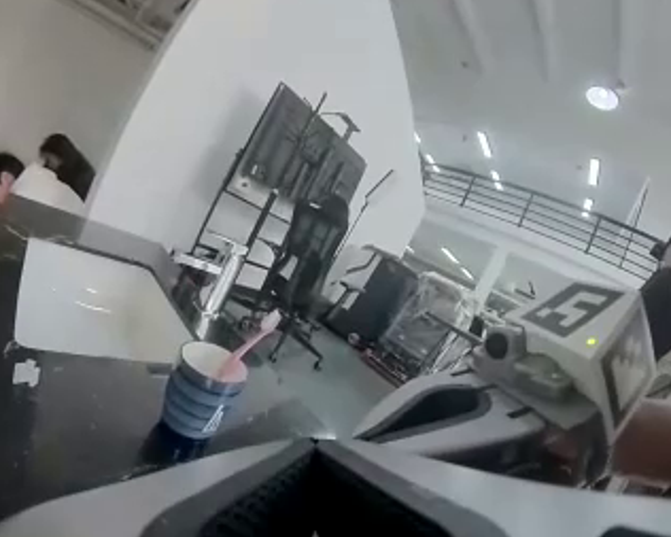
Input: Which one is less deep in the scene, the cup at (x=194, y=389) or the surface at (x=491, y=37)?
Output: I'd say the cup at (x=194, y=389).
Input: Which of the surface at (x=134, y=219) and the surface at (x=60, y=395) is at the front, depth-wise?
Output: The surface at (x=60, y=395) is in front.
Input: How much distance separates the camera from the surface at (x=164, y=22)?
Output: About 300 centimetres from the camera.
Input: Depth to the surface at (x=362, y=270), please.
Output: It's about 353 centimetres away.
